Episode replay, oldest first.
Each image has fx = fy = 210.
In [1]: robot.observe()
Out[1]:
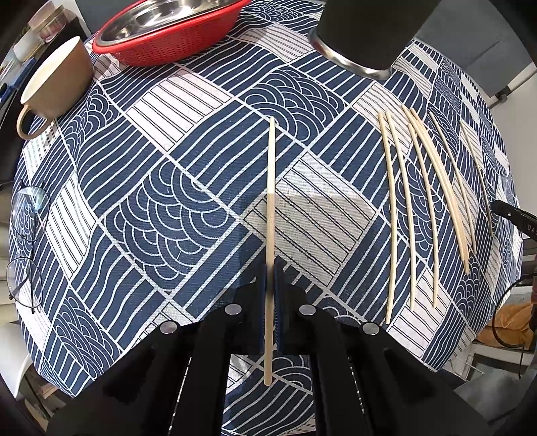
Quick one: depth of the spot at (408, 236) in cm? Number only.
15.0
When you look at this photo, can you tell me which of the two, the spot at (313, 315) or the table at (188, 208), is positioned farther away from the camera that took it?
table at (188, 208)
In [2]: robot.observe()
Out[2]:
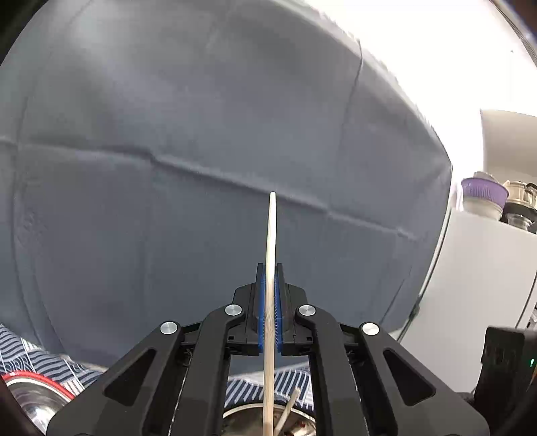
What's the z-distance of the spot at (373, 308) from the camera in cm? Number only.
40.9
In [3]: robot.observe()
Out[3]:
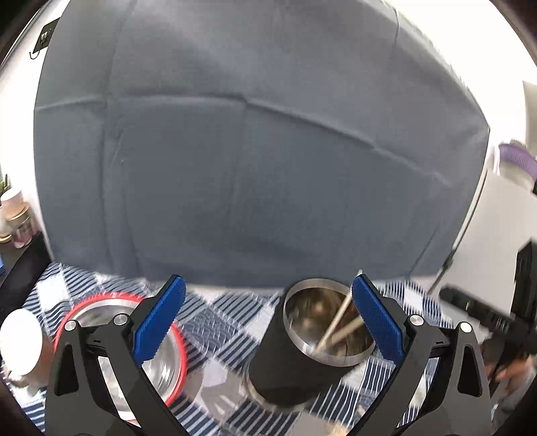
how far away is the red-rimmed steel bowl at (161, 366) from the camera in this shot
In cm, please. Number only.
18.3
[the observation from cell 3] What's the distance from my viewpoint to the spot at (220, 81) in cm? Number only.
21.2
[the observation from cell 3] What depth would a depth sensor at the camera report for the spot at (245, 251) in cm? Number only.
34.1
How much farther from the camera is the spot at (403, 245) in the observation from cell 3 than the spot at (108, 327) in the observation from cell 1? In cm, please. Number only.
32.7
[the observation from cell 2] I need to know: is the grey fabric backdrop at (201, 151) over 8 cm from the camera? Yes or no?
yes
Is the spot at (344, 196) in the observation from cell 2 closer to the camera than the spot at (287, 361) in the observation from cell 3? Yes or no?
no
